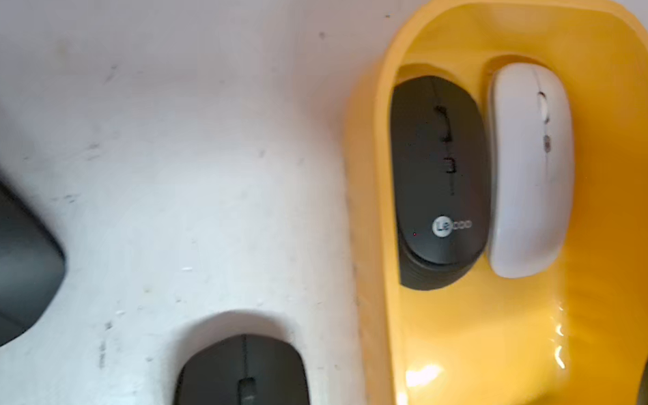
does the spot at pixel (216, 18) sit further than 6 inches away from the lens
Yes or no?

yes

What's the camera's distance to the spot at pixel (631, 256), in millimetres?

230 millimetres

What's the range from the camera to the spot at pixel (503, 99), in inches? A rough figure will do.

9 inches

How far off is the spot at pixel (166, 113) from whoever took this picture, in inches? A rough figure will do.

8 inches

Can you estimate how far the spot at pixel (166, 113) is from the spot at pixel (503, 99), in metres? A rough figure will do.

0.16 metres

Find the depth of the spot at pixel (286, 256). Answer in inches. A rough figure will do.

9 inches

